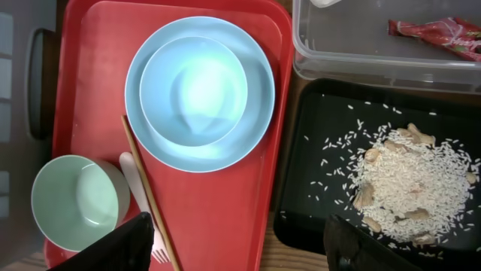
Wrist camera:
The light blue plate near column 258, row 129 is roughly 0.185 metres across.
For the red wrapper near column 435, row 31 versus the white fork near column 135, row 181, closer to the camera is the red wrapper.
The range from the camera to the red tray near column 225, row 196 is 0.314 metres.
